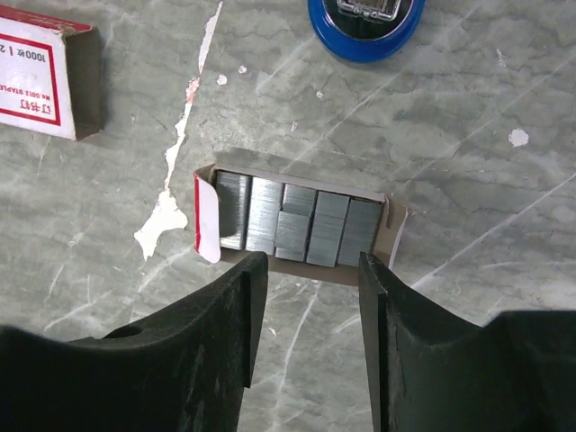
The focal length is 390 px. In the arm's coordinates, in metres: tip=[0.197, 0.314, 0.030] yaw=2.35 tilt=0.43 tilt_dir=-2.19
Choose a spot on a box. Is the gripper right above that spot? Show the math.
Box: at (19, 58)
Where the gripper would land: (317, 242)
Gap right in the image ~ -0.097 m
Gap up in the image ~ 0.073 m
Image right, in the arm's axes = (cos(yaw), sin(yaw)) = (cos(2.35), sin(2.35)) = (-0.703, 0.711)
Image up, in the arm's axes = (-sin(yaw), cos(yaw)) = (-0.711, -0.703)
Move = gap right * image right + gap up * image up = -0.097 * (-0.703, 0.711) + 0.073 * (-0.711, -0.703) = (0.016, -0.120) m
Goal = tip + move = (0.197, 0.314) + (0.016, -0.120) = (0.213, 0.194) m
Length of the move = sqrt(0.016**2 + (-0.120)**2) = 0.121 m
Lined up (within 0.02 m)? 0.121 >= 0.02, so no
